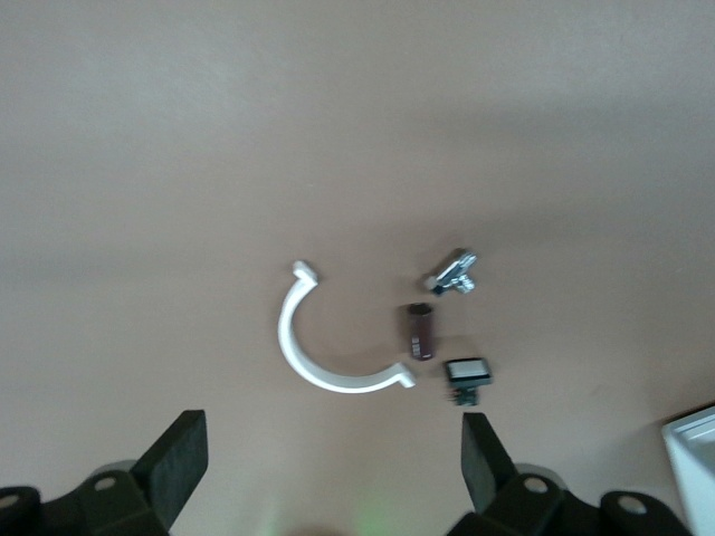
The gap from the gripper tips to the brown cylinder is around 32.4 cm.
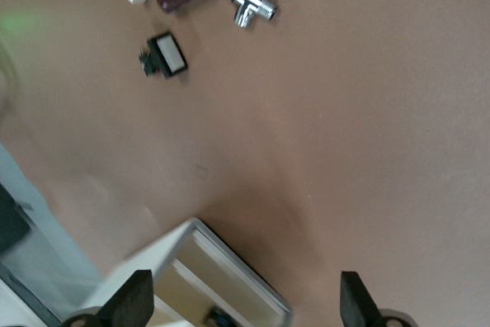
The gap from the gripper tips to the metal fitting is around 28.4 cm.
